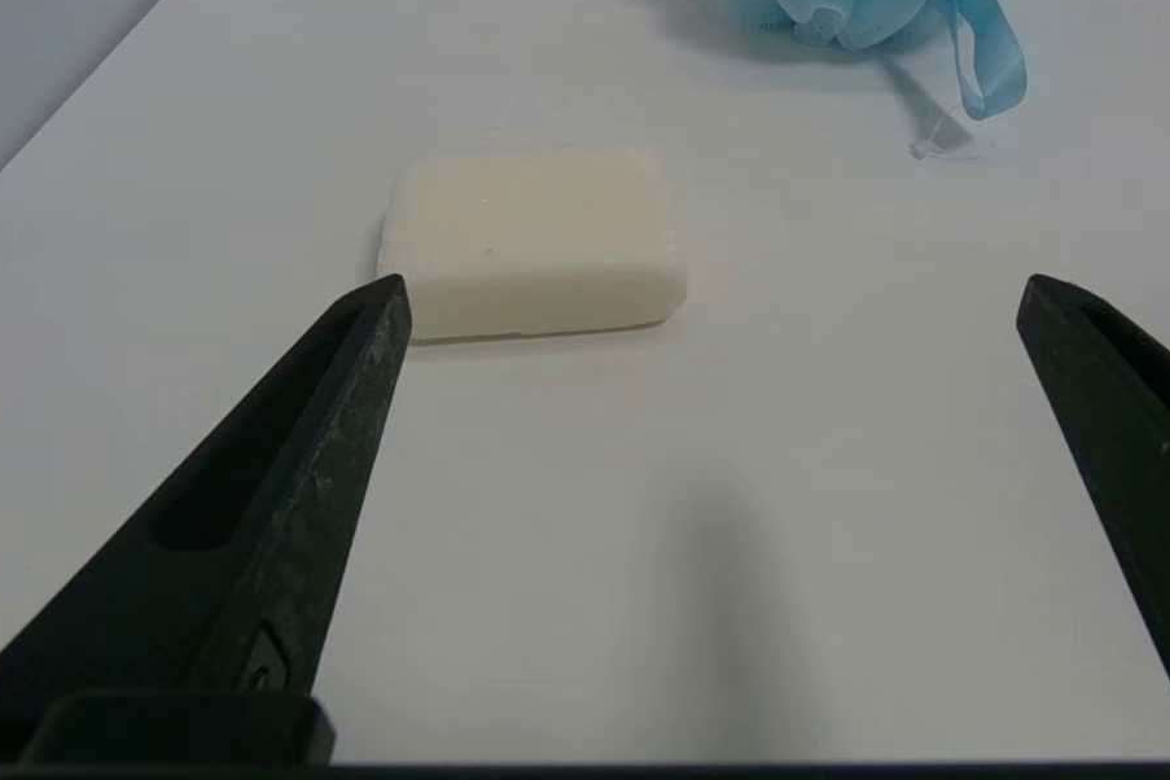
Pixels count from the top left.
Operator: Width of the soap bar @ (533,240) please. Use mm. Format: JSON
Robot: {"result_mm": 83}
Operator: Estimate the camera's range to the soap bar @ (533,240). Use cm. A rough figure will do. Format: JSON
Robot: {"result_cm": 23}
